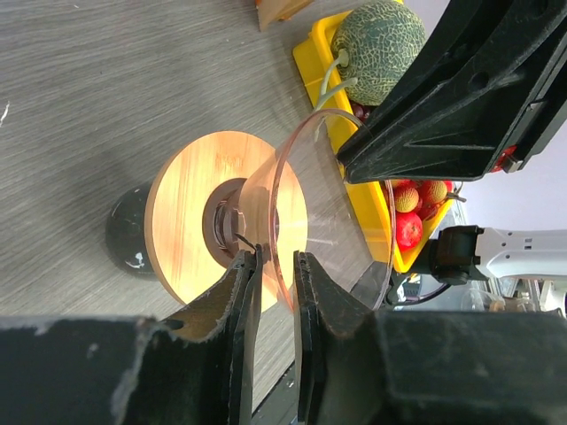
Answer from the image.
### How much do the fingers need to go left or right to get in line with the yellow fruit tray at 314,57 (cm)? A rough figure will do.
4 centimeters right

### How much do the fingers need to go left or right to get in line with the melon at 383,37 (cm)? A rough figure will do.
11 centimeters right

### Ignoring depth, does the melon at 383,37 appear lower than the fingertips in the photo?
no

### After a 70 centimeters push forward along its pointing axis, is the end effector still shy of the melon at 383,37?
no

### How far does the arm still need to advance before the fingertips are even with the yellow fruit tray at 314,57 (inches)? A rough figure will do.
14 inches

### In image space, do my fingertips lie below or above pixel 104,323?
above

